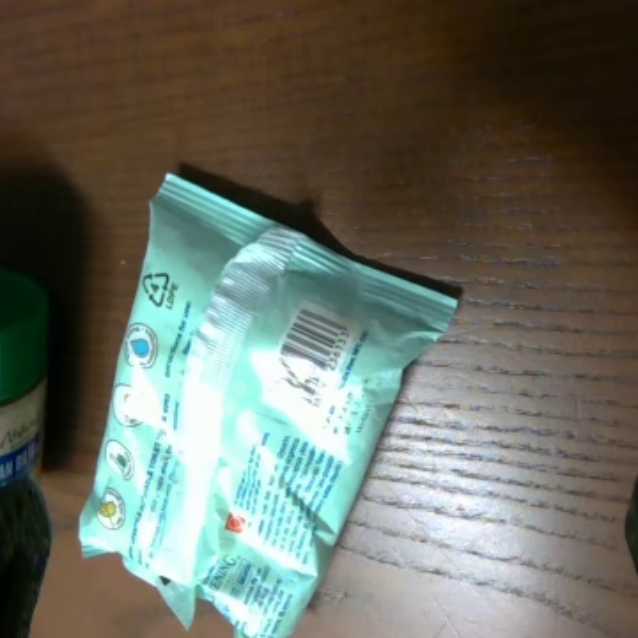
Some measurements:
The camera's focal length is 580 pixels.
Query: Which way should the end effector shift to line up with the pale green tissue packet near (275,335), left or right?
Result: Left
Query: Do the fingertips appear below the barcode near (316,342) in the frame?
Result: Yes
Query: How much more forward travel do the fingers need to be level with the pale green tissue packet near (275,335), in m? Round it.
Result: ~0.05 metres
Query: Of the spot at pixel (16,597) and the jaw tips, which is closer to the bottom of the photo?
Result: The spot at pixel (16,597)
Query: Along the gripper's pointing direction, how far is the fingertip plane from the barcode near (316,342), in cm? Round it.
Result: ~5 centimetres
